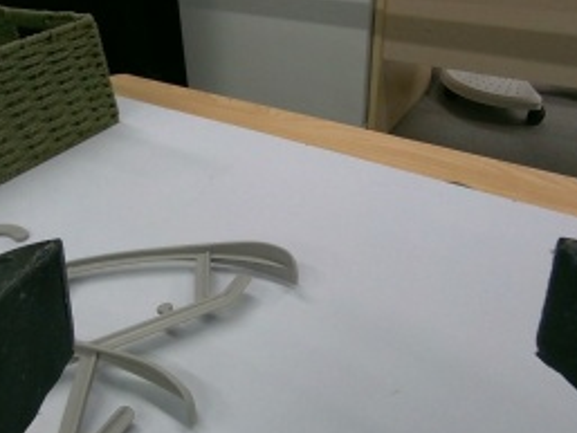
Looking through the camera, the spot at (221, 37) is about 167 centimeters away.
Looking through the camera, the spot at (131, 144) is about 51 centimeters away.
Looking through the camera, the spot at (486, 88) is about 176 centimeters away.
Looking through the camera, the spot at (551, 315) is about 9 centimeters away.
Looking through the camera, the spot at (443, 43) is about 138 centimeters away.
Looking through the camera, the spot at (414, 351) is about 29 centimeters away.
